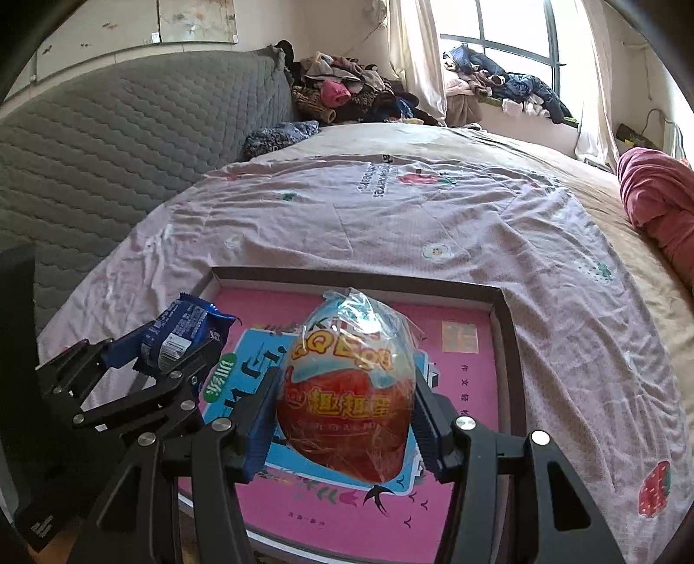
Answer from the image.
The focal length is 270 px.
[request] From the camera's point of view, which is nearer: the surface at (162,265) or the surface at (257,510)?
[reply] surface at (257,510)
[request] what is distance of the surface at (373,477) to the camera
In cm, please. Leave out the unit.
[reply] 8.0
[request] If you stretched a string from the surface at (257,177) straight to the surface at (497,313), how long would it be? In cm, please. Leave out the unit.
[reply] 57.4
[request] What's nearer the camera in this picture, the surface at (270,241) or the surface at (422,391)?
[reply] surface at (422,391)
[request] How far does the surface at (257,177) lie from the point of view of this shot? In cm, please. Leave out the unit.
[reply] 55.5
[request] What's the z-distance of the surface at (497,313) from the camera? In cm, please. Leave out the unit.
[reply] 20.7
